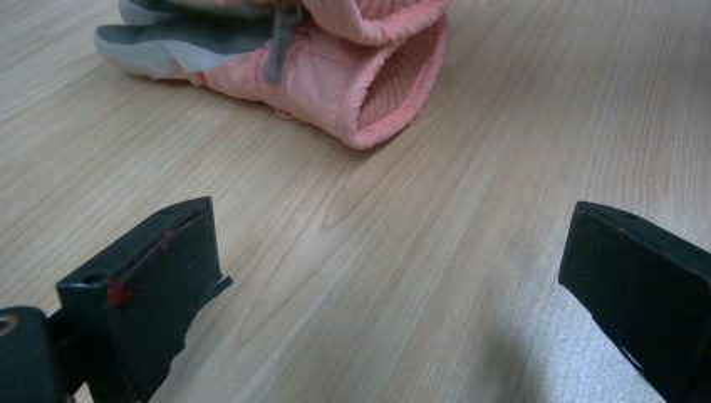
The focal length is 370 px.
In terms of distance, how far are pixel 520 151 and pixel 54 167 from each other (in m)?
0.221

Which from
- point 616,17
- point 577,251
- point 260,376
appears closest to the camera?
point 577,251

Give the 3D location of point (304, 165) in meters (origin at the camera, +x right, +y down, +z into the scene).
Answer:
(-0.023, -0.016, 0.162)

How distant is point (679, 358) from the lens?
2.48 inches

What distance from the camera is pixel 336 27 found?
0.132 meters

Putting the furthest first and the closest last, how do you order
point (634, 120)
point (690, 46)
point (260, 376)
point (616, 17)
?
point (616, 17), point (690, 46), point (634, 120), point (260, 376)

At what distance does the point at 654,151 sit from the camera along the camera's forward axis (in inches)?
5.75

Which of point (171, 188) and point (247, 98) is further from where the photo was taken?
point (247, 98)

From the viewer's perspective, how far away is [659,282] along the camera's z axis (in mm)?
65

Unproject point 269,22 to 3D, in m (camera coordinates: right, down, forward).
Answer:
(-0.041, -0.084, 0.171)

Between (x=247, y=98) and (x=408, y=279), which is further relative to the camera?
(x=247, y=98)

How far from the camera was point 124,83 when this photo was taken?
0.218 m

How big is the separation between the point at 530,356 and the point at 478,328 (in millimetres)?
16

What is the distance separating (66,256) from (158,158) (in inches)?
2.21

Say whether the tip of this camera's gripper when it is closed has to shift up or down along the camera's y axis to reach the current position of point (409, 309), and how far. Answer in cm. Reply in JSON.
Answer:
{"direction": "down", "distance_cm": 2.8}

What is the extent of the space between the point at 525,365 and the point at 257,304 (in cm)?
8.7

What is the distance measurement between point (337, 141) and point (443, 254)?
72 millimetres

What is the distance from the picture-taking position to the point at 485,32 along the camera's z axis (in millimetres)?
209

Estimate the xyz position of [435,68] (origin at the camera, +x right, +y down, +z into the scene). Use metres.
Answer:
(0.037, -0.063, 0.171)

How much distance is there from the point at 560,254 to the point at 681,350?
6.4 cm

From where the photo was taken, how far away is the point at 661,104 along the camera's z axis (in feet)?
0.528

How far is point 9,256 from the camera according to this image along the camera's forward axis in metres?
0.149

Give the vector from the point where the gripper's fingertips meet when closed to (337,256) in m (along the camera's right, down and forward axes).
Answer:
(-0.016, 0.012, 0.020)

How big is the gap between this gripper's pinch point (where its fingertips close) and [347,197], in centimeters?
3.9

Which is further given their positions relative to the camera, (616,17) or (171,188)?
(616,17)

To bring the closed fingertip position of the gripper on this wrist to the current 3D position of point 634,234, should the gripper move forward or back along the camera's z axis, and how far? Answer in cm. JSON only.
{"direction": "back", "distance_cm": 4.3}

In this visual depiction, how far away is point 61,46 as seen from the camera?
256 mm
